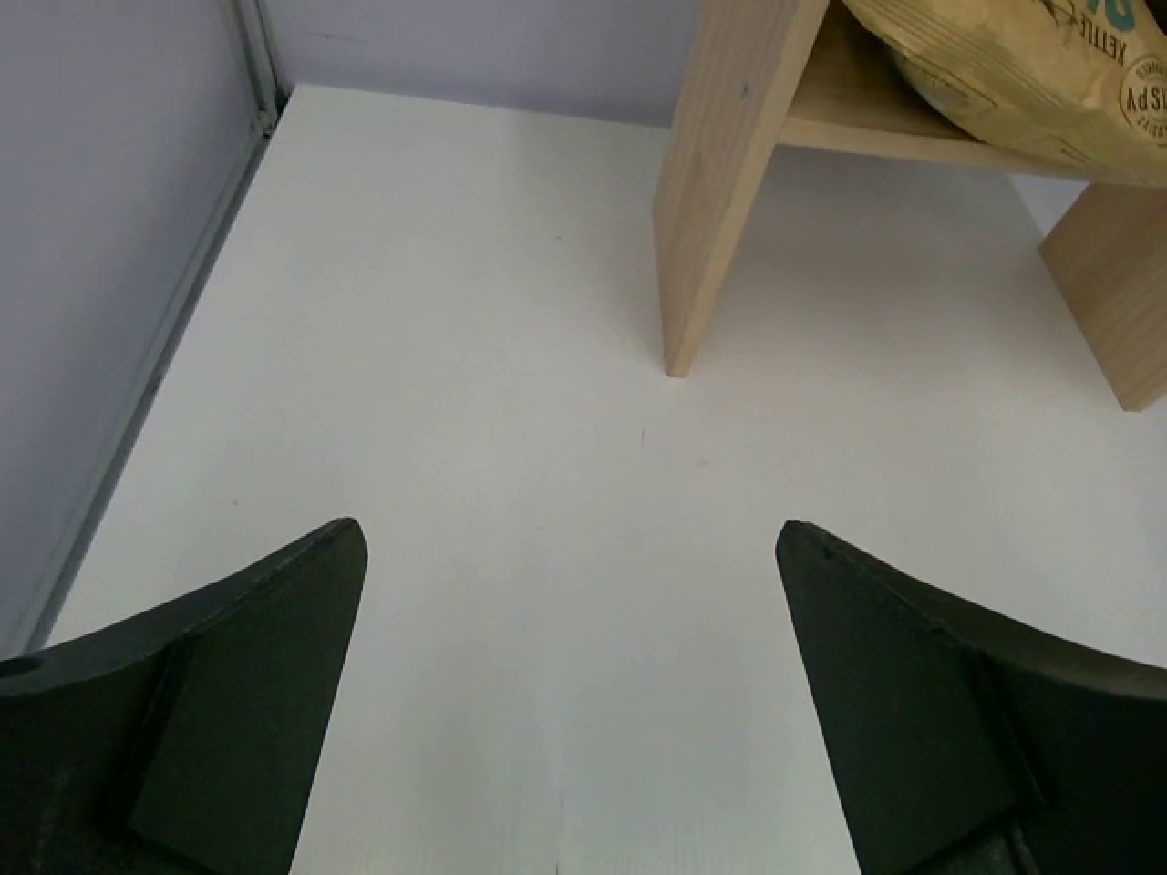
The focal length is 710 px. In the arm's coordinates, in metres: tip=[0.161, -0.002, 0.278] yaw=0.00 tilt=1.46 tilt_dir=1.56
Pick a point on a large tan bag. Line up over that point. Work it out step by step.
Large tan bag: pixel (1060, 81)
Where the gripper would land: (522, 768)
Error right in the picture ≈ 0.226 m
Error up in the picture ≈ 0.258 m
Picture right, in the arm's axes = (cos(yaw), sin(yaw)) = (cos(0.00), sin(0.00)) = (1.000, 0.000)
Picture up, in the arm's axes = (-sin(yaw), cos(yaw)) = (0.000, 1.000)
Move = error right * picture right + error up * picture up = 0.226 * (1.000, 0.000) + 0.258 * (0.000, 1.000) = (0.226, 0.258) m
Goal = tip + move = (0.161, -0.002) + (0.226, 0.258) = (0.387, 0.256) m
Distance to move = sqrt(0.226^2 + 0.258^2) = 0.343 m
Lined up before moving (within 0.02 m)? 0.343 >= 0.02, so no
